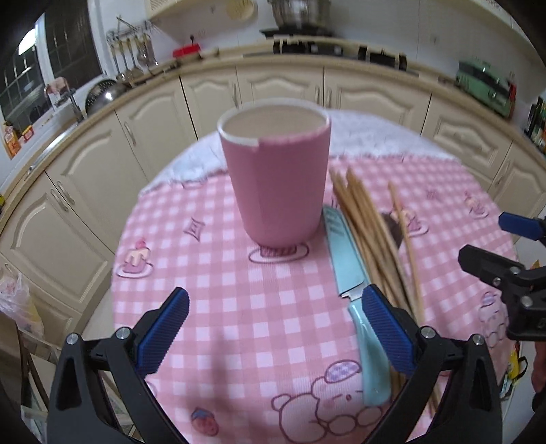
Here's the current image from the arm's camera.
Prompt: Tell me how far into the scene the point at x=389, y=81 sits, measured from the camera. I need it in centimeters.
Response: 51.7 cm.

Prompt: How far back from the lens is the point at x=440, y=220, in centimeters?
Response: Estimated at 19.9 cm.

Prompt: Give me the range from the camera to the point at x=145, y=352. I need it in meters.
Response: It's about 0.060 m away.

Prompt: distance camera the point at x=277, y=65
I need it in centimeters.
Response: Its depth is about 66.2 cm.

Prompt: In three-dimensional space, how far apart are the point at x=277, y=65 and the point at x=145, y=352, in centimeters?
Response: About 93.0 cm apart.

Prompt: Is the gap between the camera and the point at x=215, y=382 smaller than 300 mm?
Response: yes

